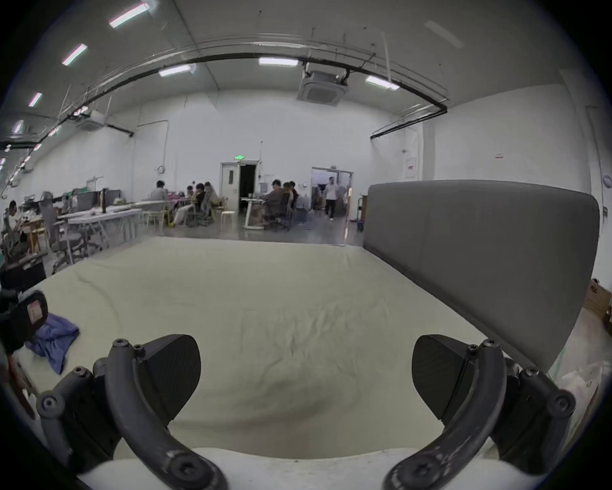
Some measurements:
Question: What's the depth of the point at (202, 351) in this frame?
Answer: About 35.3cm

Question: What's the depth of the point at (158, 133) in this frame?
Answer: About 529.0cm

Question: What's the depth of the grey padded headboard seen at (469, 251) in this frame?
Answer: About 52.0cm

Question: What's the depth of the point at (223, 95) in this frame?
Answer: About 546.9cm

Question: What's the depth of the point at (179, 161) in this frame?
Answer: About 586.2cm

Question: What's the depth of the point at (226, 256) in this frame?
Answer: About 102.6cm

